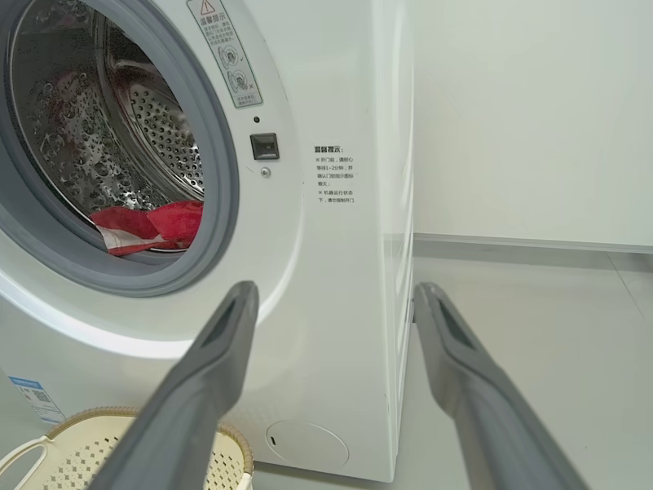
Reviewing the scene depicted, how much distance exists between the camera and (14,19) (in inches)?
15.22

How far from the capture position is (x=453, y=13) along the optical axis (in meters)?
0.72

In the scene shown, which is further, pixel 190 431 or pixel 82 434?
pixel 82 434

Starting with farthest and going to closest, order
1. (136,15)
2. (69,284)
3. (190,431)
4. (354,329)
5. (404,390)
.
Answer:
(404,390)
(69,284)
(354,329)
(136,15)
(190,431)

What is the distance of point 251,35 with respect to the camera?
0.29 m

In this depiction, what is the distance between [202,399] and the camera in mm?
73

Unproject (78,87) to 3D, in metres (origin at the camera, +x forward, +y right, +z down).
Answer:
(0.655, -0.396, -0.251)

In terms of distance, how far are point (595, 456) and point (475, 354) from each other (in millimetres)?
583

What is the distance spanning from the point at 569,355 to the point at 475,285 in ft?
0.83

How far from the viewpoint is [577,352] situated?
0.67m

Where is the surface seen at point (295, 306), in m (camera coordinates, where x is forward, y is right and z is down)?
(0.368, -0.029, 0.057)

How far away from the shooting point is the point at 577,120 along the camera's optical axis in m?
0.74

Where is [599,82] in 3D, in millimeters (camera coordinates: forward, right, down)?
(705, 462, -274)

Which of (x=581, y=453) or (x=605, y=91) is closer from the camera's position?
(x=581, y=453)

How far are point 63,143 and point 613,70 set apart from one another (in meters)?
0.89

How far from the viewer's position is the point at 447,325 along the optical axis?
0.10 meters

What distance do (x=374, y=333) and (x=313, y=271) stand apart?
8.3 cm

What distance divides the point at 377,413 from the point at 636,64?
2.315 feet

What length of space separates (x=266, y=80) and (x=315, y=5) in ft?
0.20

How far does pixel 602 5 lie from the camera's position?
65.7cm

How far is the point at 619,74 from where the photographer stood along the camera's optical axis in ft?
2.27

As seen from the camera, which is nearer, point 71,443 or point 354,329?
point 354,329

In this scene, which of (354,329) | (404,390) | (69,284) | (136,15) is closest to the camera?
(136,15)
